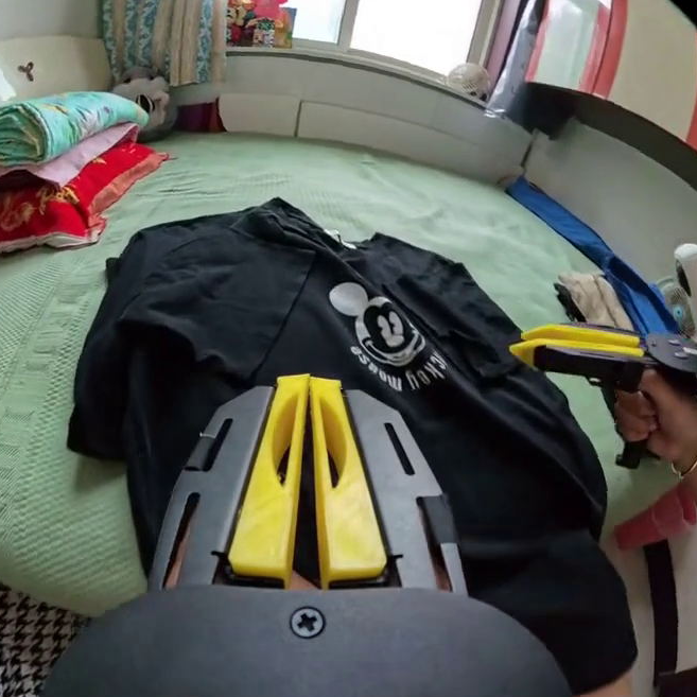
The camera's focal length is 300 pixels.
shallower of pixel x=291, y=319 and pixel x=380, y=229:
pixel x=291, y=319
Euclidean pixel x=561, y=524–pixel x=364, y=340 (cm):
33
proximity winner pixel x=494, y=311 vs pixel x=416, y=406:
pixel x=416, y=406
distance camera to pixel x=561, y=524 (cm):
27
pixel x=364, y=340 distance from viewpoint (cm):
36
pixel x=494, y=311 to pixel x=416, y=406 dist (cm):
27
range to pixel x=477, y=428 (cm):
33
